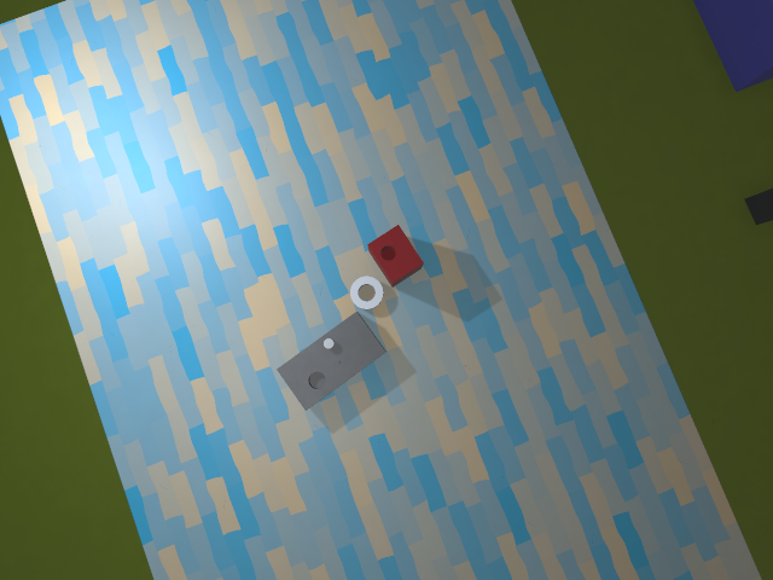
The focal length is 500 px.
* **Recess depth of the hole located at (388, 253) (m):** 0.029
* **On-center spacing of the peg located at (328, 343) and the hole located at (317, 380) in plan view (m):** 0.069
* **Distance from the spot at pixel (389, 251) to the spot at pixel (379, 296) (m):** 0.086
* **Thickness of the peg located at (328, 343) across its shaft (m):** 0.018
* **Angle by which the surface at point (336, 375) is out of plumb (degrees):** 90
